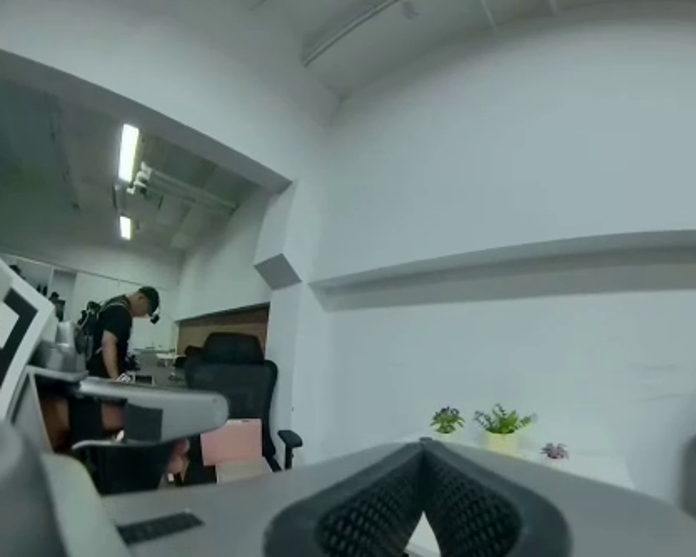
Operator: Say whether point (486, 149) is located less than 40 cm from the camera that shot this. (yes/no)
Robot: No
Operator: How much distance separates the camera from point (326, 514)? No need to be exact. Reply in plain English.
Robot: Maybe 5 cm.
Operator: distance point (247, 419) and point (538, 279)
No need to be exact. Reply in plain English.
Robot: ~158 cm
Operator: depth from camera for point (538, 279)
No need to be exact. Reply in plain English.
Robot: Roughly 78 cm from the viewpoint.
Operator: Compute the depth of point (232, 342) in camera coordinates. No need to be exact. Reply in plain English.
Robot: 148 cm from the camera.
